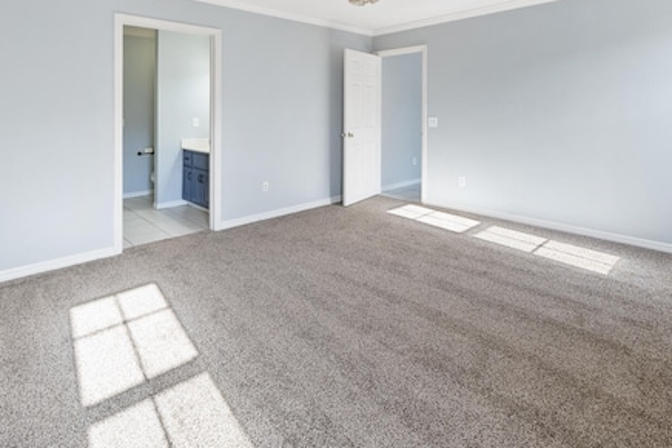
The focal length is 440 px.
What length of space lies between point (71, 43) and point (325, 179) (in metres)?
3.19

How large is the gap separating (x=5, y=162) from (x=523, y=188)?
4.80 meters

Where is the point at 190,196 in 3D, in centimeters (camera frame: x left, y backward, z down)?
(202, -641, -39)

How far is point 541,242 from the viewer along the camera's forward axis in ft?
13.9

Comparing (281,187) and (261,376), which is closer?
(261,376)

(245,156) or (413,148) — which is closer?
(245,156)

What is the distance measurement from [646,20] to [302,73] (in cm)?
365

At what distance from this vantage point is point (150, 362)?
2.34m

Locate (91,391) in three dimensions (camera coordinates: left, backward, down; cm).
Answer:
(110, -211, 77)

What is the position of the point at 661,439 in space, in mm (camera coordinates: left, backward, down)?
(-1258, -1618, 831)

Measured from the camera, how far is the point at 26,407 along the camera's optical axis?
2.01 metres

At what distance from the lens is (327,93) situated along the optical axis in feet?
19.4

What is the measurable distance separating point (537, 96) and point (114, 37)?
4.11 m

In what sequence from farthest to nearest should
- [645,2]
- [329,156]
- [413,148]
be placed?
1. [413,148]
2. [329,156]
3. [645,2]

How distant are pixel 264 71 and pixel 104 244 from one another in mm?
2518

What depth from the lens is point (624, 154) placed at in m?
4.00

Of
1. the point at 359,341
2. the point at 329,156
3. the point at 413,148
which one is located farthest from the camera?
the point at 413,148

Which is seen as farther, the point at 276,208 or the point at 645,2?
the point at 276,208

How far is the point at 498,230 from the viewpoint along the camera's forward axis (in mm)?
4698

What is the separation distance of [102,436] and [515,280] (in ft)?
9.09

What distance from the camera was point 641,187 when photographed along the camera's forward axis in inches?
155

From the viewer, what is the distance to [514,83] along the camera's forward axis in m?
4.76

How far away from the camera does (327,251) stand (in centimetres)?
414
